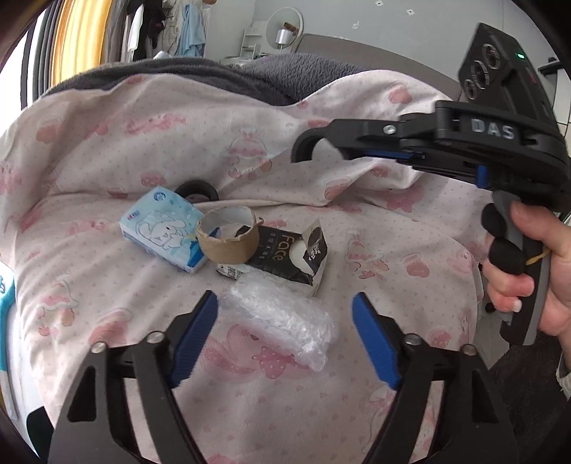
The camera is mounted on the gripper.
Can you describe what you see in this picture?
A few small items, including a blue packet, a roll of tape and a white bundle, lie on a pink-patterned cloth, with black gripper fingers at the bottom and a hand holding a black gripper device on the right.
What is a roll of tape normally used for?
It is used for sticking or sealing things together.
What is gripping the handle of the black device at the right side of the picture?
A person's hand is gripping it.
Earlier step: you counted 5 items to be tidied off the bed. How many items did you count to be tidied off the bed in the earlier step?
5 items
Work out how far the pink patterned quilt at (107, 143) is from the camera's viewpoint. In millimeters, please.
172 millimeters
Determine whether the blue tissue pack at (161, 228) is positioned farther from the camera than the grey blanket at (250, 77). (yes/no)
no
